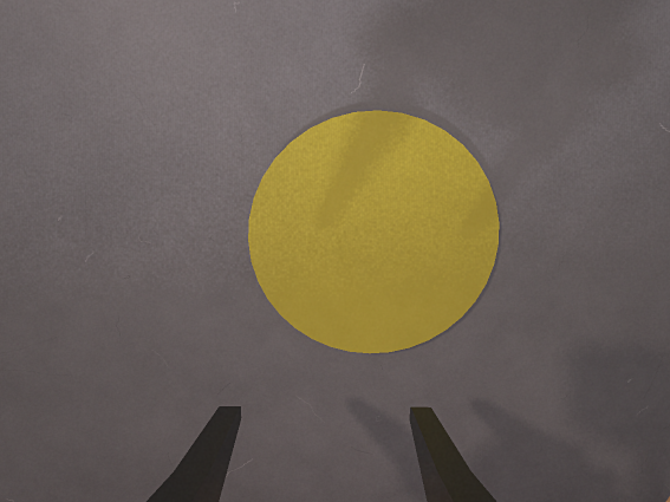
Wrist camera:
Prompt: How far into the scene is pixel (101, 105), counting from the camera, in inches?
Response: 5.7 inches

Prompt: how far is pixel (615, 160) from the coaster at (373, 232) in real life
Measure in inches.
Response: 4.0 inches

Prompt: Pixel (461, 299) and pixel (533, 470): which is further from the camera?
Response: pixel (533, 470)

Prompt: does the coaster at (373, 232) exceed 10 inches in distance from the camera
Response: no

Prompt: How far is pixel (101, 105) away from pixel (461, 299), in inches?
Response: 6.5 inches

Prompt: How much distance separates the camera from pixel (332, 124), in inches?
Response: 5.5 inches

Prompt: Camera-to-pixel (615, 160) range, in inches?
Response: 5.7 inches

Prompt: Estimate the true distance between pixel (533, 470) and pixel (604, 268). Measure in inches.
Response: 4.3 inches

